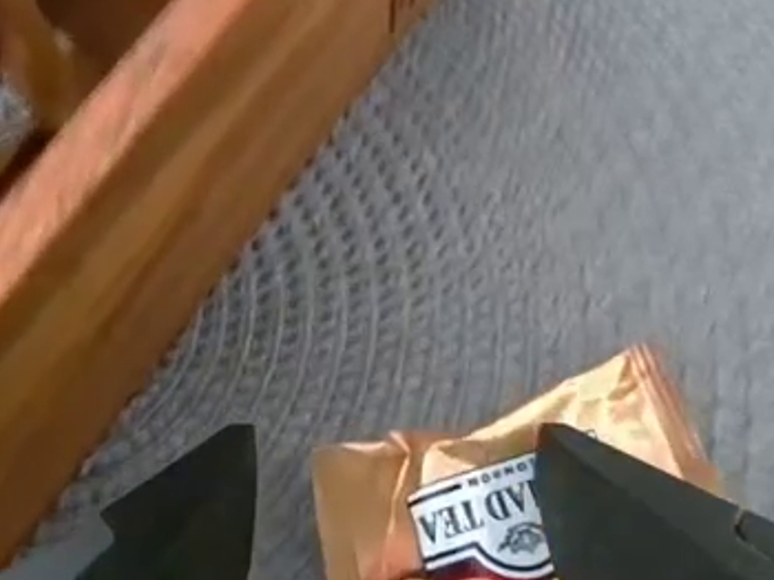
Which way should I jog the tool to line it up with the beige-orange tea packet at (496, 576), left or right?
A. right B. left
A. right
